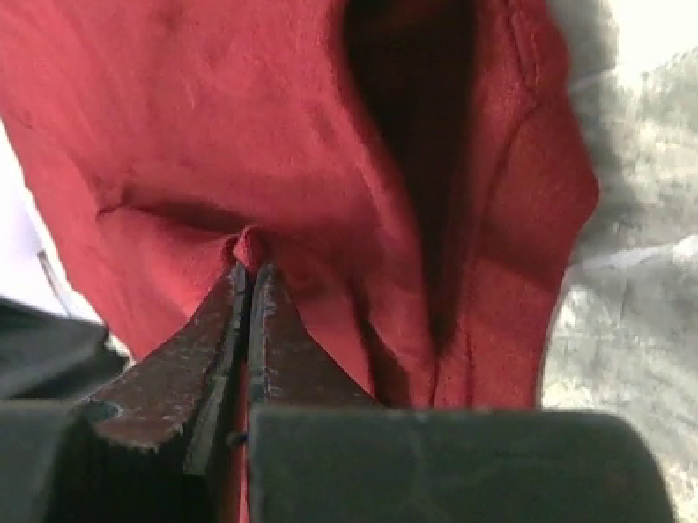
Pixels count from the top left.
Along the viewing direction, how far away is the spot at (224, 4)?
Answer:
Roughly 16.8 cm
closest to cam between the spot at (240, 198) and the spot at (540, 252)?
Answer:
The spot at (540, 252)
Distance of the spot at (626, 242) from the lens?
Answer:
Roughly 11.9 cm
From this vantage point, how far off is the spot at (469, 122)?
Answer:
Roughly 12.5 cm
